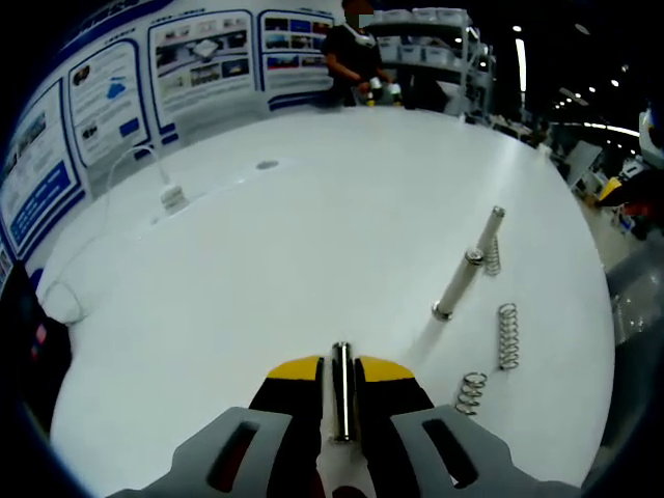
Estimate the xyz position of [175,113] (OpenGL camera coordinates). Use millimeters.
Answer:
(-1295, 1144, -1152)

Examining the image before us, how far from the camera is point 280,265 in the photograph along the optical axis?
0.591 feet

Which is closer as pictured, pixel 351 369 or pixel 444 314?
pixel 351 369

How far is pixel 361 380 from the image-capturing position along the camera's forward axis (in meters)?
0.080

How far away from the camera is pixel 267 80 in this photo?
5.041ft

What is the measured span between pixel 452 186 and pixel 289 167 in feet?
0.856

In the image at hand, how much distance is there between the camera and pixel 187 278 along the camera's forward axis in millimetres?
169

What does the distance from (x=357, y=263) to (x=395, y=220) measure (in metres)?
0.075

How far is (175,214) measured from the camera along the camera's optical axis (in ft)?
0.832

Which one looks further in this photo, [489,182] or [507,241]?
[489,182]

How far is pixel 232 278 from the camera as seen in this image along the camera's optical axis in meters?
0.170

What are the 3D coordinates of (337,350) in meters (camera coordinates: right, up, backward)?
(0.001, -0.054, -0.117)

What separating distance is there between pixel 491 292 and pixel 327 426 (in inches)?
6.34

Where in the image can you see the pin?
[341, 398]

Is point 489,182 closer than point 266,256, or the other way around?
point 266,256

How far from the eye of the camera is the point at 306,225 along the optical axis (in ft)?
0.719

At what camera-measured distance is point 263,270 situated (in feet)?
0.578

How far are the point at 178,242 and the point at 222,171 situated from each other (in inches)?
8.14
